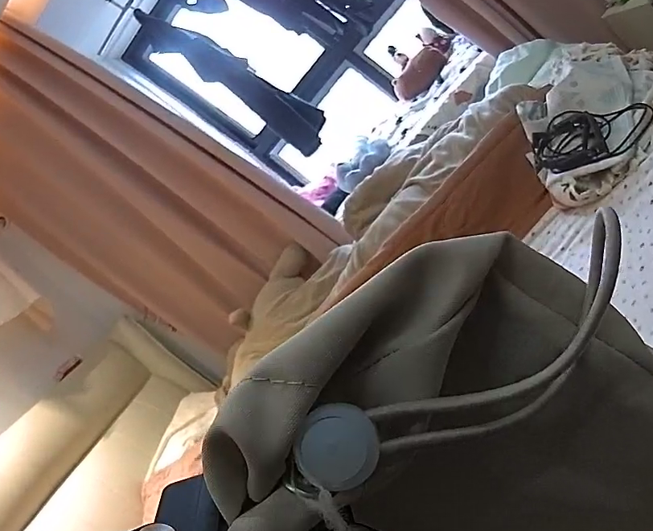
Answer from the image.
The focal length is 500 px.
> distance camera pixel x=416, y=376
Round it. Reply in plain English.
That's 4 inches.
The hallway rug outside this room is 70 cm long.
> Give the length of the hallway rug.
The hallway rug is 70 cm long.
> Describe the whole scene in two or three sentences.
The tilted view shows a bedroom with a bed covered in rumpled bedding, a padded headboard and long pinkish-orange curtains. A greyish-beige piece of fabric with a looped cord and a round grey toggle fills the foreground. Dark clothes hang in front of a bright window, and a coiled black cable lies on the bedding.
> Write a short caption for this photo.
Beige garment held up in a bedroom
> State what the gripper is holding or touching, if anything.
It seems to be holding or touching the greyish-beige fabric with a cord, though the point of contact can't be seen clearly.
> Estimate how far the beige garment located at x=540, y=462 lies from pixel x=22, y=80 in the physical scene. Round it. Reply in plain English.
76 inches or so.
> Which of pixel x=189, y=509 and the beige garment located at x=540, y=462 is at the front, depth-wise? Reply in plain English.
Pixel x=189, y=509 is closer to the camera.
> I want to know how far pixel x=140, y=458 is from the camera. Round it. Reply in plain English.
I'd say 59 inches.
